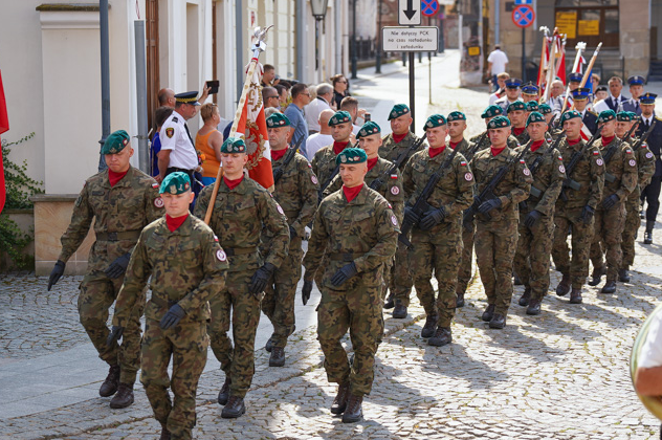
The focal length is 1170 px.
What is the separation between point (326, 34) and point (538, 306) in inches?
961

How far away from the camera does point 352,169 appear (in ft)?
26.4

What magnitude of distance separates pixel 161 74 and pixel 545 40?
7.27 meters

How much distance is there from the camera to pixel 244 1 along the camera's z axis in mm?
21982

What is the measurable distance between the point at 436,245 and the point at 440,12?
7080 centimetres

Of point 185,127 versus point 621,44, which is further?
point 621,44

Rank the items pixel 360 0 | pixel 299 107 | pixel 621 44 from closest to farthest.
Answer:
pixel 299 107 → pixel 621 44 → pixel 360 0

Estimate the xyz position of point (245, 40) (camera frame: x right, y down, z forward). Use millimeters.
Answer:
(-1538, -3238, 21248)

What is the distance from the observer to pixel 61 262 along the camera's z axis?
8480 mm

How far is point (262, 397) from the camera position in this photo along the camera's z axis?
858cm

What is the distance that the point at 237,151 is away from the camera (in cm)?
824

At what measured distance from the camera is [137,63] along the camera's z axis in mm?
13421

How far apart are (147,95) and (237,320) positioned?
7.75 m

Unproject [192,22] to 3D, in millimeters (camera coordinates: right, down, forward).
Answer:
(-2111, -3005, 17957)

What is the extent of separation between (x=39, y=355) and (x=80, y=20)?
4.85 m

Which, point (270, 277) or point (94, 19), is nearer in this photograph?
point (270, 277)

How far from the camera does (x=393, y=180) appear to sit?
31.8ft

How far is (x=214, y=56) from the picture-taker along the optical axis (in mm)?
19951

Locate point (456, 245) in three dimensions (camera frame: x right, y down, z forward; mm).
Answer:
(1083, 222, 10127)

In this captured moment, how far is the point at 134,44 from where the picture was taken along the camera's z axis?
44.5 feet

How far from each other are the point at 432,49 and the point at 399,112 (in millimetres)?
1391

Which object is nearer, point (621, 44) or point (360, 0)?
point (621, 44)

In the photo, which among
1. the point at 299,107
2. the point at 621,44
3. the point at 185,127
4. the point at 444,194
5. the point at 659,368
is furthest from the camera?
the point at 621,44
